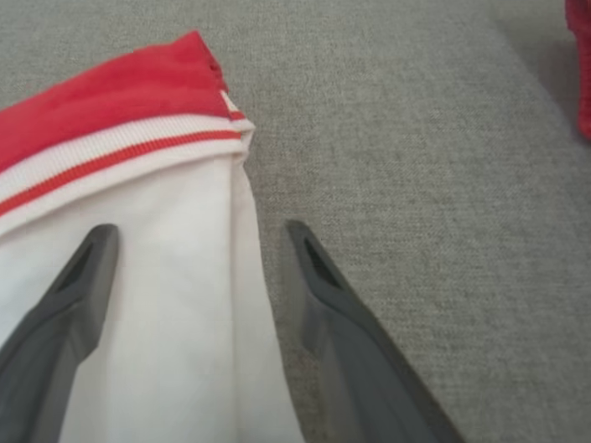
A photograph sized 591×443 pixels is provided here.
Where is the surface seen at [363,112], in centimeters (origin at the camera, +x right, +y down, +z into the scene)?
(2.4, -3.9, 15.5)

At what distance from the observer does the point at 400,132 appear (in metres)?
0.151

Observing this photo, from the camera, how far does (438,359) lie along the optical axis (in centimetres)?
10.7

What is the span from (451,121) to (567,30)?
0.311 ft

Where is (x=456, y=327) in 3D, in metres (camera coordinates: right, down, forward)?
(0.040, 0.027, 0.112)

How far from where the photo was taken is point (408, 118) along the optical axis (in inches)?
6.13

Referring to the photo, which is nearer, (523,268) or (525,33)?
(523,268)

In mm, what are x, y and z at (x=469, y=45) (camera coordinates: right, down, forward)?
(72, -74, 189)

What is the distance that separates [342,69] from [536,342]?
11.5 centimetres

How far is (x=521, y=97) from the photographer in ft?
0.553

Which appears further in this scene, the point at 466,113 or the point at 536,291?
the point at 466,113

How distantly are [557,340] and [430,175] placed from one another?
0.056 m

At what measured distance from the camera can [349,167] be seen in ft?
0.456

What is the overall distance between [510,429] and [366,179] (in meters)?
0.074

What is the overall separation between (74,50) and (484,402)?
190 mm

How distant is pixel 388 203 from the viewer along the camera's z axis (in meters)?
0.132

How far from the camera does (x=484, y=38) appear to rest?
19.4 cm

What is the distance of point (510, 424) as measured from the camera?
101 mm

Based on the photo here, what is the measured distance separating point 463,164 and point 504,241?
29 millimetres

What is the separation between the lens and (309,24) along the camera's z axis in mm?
191

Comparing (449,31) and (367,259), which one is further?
(449,31)
